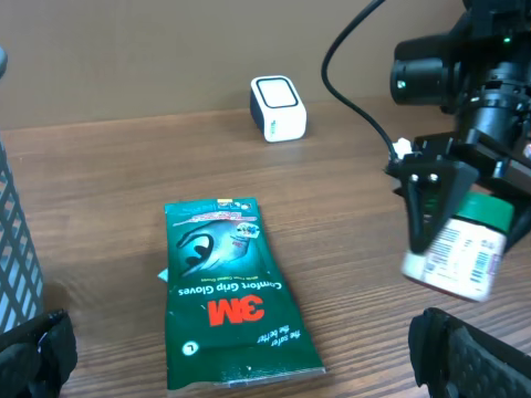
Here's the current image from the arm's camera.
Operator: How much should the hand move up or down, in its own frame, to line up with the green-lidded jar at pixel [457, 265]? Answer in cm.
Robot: 9.6 down
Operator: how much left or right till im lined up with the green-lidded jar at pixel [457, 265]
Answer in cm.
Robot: 16.3 to the right
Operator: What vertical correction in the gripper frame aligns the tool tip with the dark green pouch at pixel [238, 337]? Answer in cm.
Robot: 19.4 down
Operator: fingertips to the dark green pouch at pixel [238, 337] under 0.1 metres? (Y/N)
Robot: N
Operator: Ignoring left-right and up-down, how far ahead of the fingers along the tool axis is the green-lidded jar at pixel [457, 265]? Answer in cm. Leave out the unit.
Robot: 15.7
